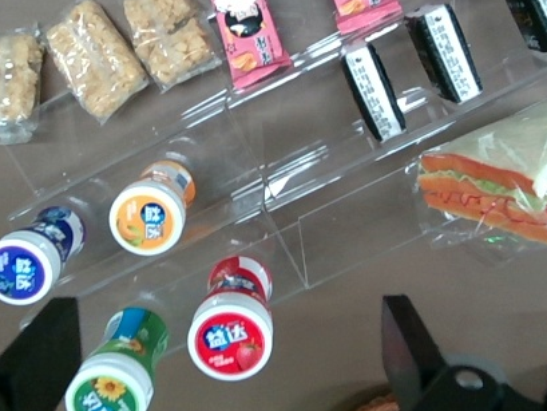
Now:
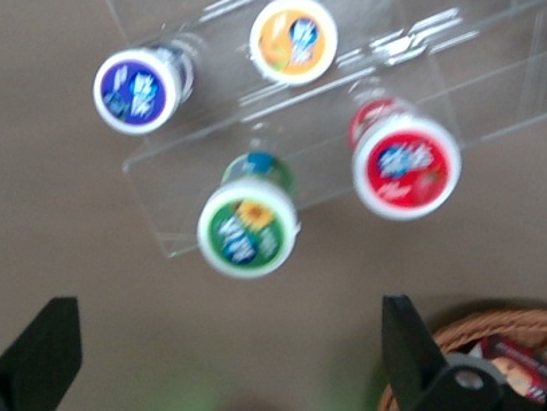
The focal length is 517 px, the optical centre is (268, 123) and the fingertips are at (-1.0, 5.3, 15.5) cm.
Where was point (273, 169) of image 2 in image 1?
[141, 328]
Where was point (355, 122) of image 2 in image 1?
[209, 279]
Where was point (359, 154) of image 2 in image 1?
[191, 330]
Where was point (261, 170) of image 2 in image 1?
[127, 333]
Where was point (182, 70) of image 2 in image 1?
[66, 237]
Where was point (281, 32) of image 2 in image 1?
[134, 215]
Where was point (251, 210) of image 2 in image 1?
[106, 385]
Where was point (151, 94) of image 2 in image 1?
[31, 273]
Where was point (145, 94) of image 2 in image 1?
[25, 273]
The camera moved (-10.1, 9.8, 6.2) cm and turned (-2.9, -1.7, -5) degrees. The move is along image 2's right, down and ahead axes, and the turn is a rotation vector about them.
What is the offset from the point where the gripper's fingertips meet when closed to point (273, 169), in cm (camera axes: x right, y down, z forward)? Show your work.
Same point in image 1: (141, 328)
Lens distortion: small
Corrected for the turn = (141, 328) rotated by (2.9, 1.7, 5) degrees = (143, 286)
Parallax in x = 143 - 273 = -130 px
Pixels from centre = 143 - 268 = -125 px
Depth = (focal length · move right - pixels from centre · move ahead) / parallax = (517 · (-10.1) - (-125) · 6.2) / (-130) = (-5221.7 - (-775)) / (-130) = -4446.7 / (-130) = 34.2 cm
Right of the camera = (x - centre x) · depth / focal length = (273 - 268) · 34.2 / 517 = 0.3 cm
Down from the camera = (y - centre y) · depth / focal length = (169 - 123) · 34.2 / 517 = 3.0 cm
From the fingertips = (right, down, depth) - fingertips = (0.3, 3.0, 34.2) - (-1.0, 5.3, 15.5) = (1.3, -2.3, 18.7) cm
Would the fingertips close on that exact spot? no
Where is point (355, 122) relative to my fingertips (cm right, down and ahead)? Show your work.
Same point in image 1: (209, 279)
Lens distortion: small
Corrected for the turn = (209, 279) rotated by (2.9, 1.7, 5) degrees = (213, 245)
Parallax in x = 213 - 355 = -142 px
Pixels from centre = 213 - 268 = -55 px
Depth = (focal length · move right - pixels from centre · move ahead) / parallax = (517 · (-10.1) - (-55) · 6.2) / (-142) = (-5221.7 - (-341)) / (-142) = -4880.7 / (-142) = 34.4 cm
Right of the camera = (x - centre x) · depth / focal length = (355 - 268) · 34.4 / 517 = 5.8 cm
Down from the camera = (y - centre y) · depth / focal length = (122 - 123) · 34.4 / 517 = -0.1 cm
From the fingertips = (right, down, depth) - fingertips = (5.8, -0.1, 34.4) - (-1.0, 5.3, 15.5) = (6.8, -5.4, 18.9) cm
Would the fingertips close on that exact spot? no
